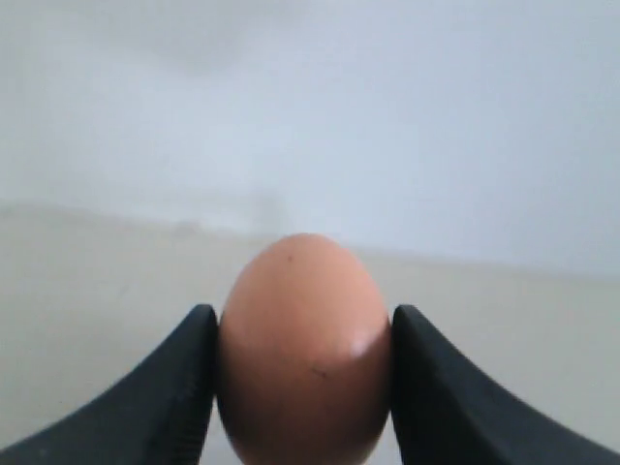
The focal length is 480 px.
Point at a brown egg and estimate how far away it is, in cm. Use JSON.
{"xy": [306, 358], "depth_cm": 9.6}
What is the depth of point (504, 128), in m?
0.31
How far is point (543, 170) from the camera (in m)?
0.33
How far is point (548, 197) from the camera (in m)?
0.34
